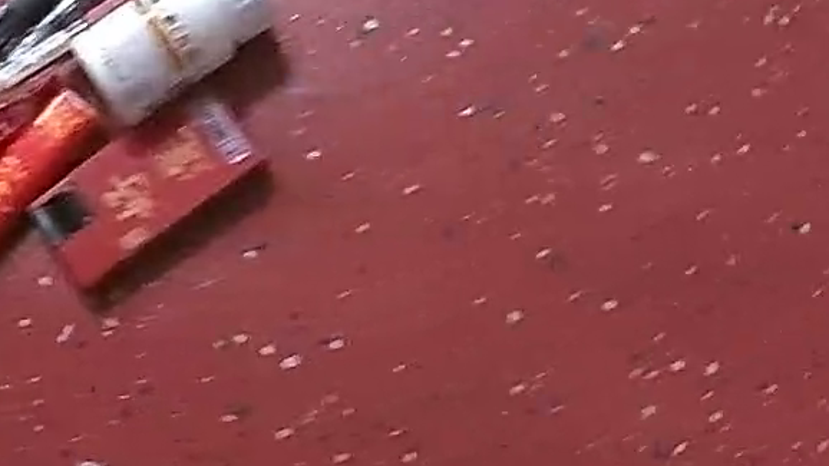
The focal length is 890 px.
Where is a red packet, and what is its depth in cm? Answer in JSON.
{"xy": [159, 195], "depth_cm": 26.2}
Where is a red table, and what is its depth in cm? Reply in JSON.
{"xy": [714, 129], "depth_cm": 26.8}
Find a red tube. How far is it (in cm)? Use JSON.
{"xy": [5, 188], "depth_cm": 26.4}
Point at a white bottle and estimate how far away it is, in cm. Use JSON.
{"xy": [171, 29], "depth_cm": 24.8}
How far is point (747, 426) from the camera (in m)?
0.255
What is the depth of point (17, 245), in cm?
27.3
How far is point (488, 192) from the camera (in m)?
0.269
